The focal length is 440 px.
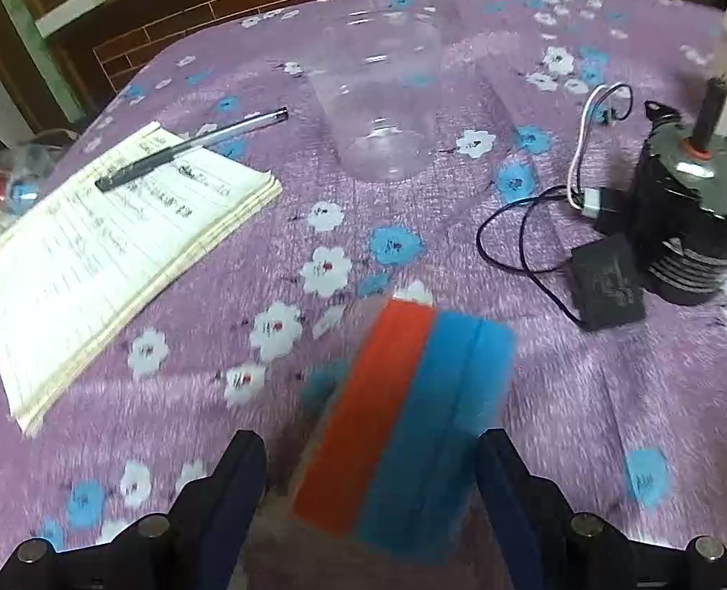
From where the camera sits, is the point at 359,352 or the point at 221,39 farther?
the point at 221,39

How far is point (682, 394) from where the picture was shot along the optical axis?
0.391 ft

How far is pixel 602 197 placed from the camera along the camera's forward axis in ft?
0.513

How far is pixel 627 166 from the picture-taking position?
175 mm

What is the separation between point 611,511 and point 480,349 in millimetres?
67

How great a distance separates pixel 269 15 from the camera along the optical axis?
42.0 cm

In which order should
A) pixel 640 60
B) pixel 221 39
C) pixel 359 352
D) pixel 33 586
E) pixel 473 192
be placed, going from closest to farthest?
pixel 33 586, pixel 359 352, pixel 473 192, pixel 640 60, pixel 221 39

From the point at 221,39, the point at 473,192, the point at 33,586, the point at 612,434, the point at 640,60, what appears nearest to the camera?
the point at 33,586

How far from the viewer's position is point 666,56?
269 mm

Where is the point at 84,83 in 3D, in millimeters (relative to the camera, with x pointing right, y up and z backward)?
(-762, 596, -943)

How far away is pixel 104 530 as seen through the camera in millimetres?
129

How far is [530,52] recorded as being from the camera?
27.4cm

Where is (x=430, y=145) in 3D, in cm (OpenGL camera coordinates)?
(3.2, 7.2, -20.5)

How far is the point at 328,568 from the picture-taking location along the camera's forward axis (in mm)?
113

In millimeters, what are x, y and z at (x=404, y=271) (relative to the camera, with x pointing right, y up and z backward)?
(16, 9, -174)

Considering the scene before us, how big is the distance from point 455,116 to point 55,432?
26.1cm

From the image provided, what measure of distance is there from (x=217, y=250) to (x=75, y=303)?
8.3 cm

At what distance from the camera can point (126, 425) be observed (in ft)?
0.508

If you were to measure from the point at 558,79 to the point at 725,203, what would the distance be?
0.181 metres

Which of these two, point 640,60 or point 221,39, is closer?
point 640,60

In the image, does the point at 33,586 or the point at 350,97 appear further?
the point at 350,97

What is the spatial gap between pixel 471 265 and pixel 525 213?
38 mm

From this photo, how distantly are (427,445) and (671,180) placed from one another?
116mm
